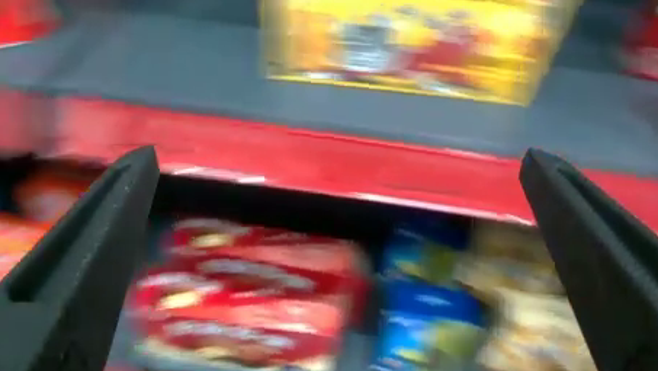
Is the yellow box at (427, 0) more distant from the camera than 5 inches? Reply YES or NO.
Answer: YES.
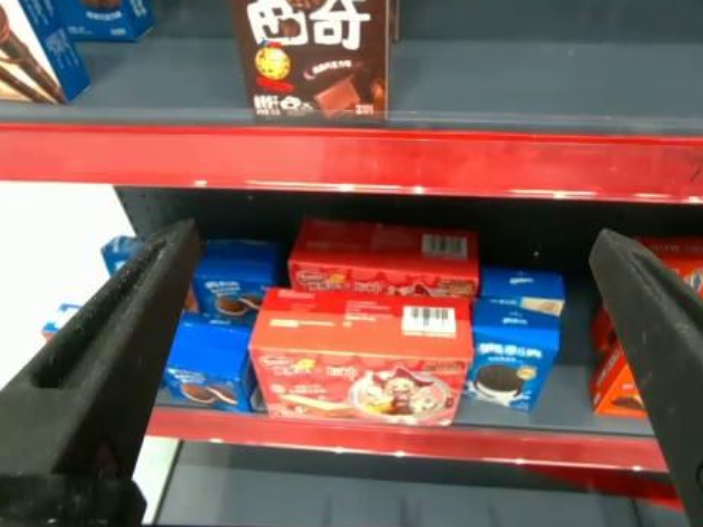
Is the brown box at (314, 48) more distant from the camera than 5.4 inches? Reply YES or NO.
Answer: YES.
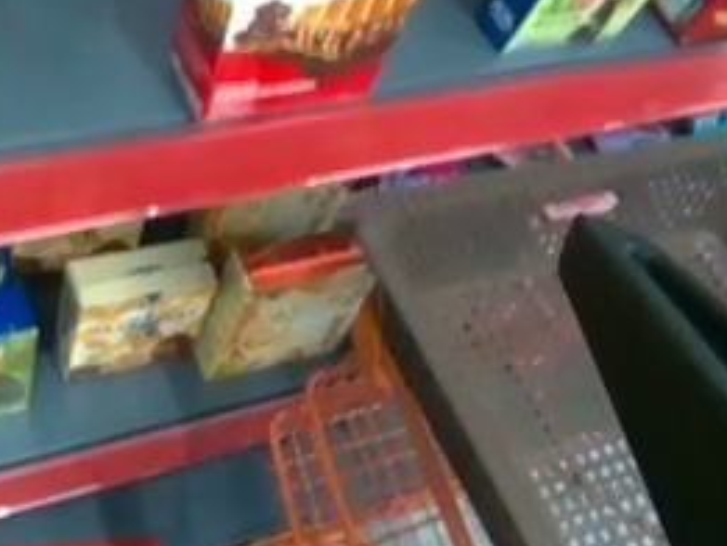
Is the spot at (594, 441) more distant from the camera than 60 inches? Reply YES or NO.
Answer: NO.
